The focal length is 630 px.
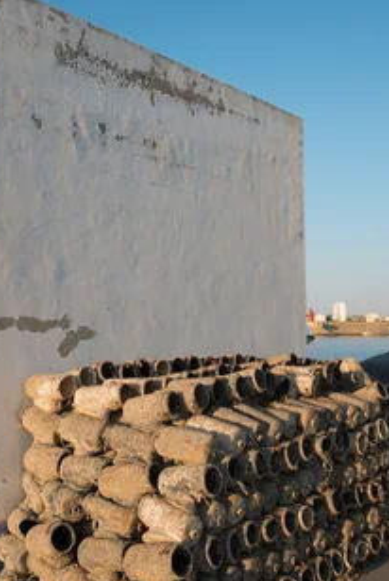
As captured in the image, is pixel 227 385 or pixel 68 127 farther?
pixel 68 127

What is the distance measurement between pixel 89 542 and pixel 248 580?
4.12ft

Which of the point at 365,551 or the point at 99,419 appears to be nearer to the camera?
the point at 99,419

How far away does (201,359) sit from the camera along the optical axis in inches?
279

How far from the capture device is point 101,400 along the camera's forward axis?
533cm

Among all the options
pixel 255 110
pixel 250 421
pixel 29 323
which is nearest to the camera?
pixel 250 421

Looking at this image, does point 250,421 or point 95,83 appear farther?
point 95,83

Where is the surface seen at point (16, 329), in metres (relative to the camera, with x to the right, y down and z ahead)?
(-1.70, 0.36, 5.91)

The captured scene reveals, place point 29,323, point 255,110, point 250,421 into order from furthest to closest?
point 255,110, point 29,323, point 250,421

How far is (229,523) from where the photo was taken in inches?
185

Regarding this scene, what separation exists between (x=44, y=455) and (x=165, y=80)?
15.7 feet

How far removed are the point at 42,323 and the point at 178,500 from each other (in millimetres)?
2448

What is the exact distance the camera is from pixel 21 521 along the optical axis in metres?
5.46

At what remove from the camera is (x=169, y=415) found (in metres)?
4.93

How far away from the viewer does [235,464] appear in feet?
15.9

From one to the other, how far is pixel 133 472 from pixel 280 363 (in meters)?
3.02

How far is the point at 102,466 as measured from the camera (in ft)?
16.9

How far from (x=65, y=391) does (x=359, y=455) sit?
9.67 ft

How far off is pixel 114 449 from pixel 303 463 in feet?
5.44

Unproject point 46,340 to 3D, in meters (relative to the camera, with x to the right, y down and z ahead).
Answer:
(-1.47, 0.49, 6.19)

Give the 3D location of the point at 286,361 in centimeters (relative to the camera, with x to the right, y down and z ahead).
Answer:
(106, 83, 745)

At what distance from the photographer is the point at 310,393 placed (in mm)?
6245

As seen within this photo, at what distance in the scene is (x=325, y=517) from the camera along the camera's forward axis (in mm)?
5904
